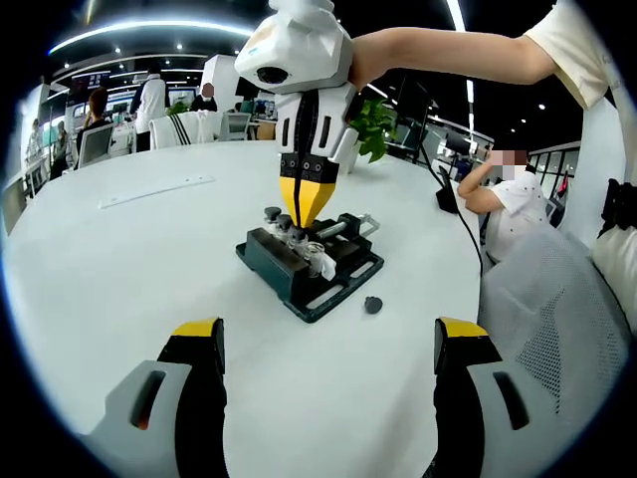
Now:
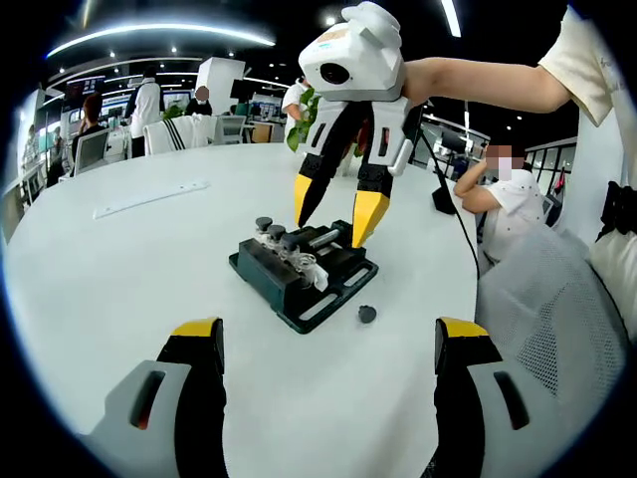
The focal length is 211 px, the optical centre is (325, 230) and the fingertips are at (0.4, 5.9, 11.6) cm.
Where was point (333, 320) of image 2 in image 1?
[340, 310]
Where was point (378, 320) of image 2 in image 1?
[384, 311]
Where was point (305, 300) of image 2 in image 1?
[312, 289]
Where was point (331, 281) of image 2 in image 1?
[338, 271]
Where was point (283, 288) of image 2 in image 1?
[291, 275]
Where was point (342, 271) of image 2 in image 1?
[348, 263]
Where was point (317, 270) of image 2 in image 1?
[324, 259]
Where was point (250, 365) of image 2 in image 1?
[255, 355]
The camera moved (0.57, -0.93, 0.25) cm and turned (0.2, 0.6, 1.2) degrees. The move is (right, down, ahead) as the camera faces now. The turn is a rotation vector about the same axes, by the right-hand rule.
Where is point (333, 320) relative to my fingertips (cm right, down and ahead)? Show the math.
In image 1: (340, 310)
Lens distortion: too large to triangulate
Estimated depth ~ 19.9 cm
Right of the camera ~ 0.9 cm
Down from the camera ~ 9.0 cm
From the fingertips = (right, down, depth) - fingertips = (0.9, 9.0, 19.9) - (0.4, 5.9, 11.6) = (0.5, 3.1, 8.3) cm
Would closing now pinch that exact spot? no
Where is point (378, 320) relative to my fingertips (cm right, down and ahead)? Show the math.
In image 1: (384, 311)
Lens distortion: small
With the camera's turn undone = (384, 311) rotated by (-0.2, -0.6, -1.2) degrees = (383, 310)
Disparity in y = 310 - 320 = -10 px
Pixels from centre = 310 - 230 = 80 px
Depth = (focal length * move down - pixels from centre * move ahead) / disparity = (211 * (-0.93) - 80 * 0.25) / (-10) = (-196.23 - 20) / (-10) = -216.23 / (-10) = 21.6 cm
Right of the camera ~ 6.0 cm
Down from the camera ~ 10.1 cm
From the fingertips = (right, down, depth) - fingertips = (6.0, 10.1, 21.6) - (0.4, 5.9, 11.6) = (5.6, 4.2, 10.0) cm
Would closing now pinch that exact spot? no
